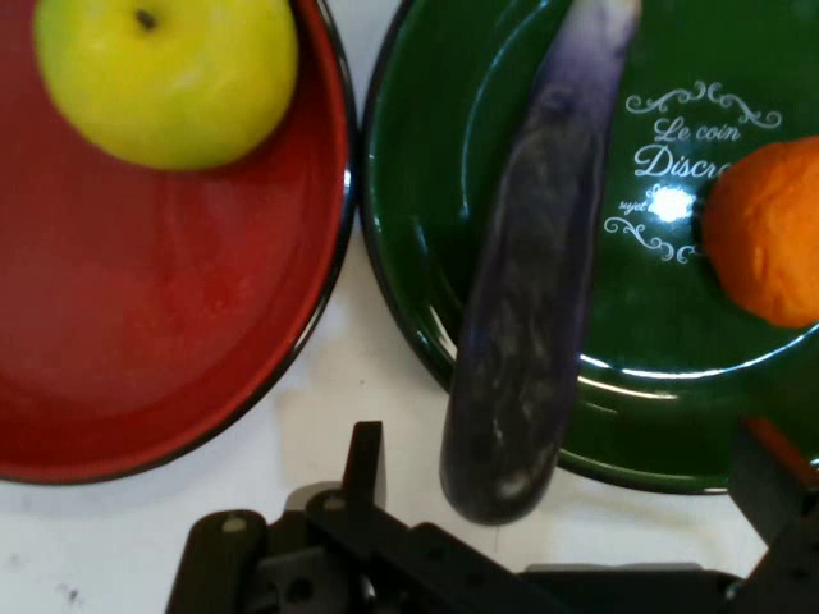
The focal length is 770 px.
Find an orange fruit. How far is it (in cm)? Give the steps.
Location: (768, 232)
Opposite edges: (760, 147), (760, 317)
Span in the image = 317 - 147 = 170 px
Real span ≈ 5.7 cm
Distance from the camera = focal length * real span / span in the image = 770 * 5.7 / 170 = 25.8 cm
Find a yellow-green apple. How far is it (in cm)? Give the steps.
Location: (165, 78)
Opposite edges: (45, 85), (294, 85)
Span in the image = 294 - 45 = 249 px
Real span ≈ 8.0 cm
Distance from the camera = focal length * real span / span in the image = 770 * 8.0 / 249 = 24.7 cm
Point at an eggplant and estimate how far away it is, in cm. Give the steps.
Location: (524, 280)
Opposite edges: (481, 249), (591, 267)
Span in the image = sqrt((591 - 481)^2 + (267 - 249)^2) = 111 px
Real span ≈ 3.5 cm
Distance from the camera = focal length * real span / span in the image = 770 * 3.5 / 111 = 24.3 cm
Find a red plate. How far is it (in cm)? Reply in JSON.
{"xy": [154, 333], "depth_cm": 32.3}
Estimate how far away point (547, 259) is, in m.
0.243
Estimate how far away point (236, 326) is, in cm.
31.8
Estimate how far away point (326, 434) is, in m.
0.320
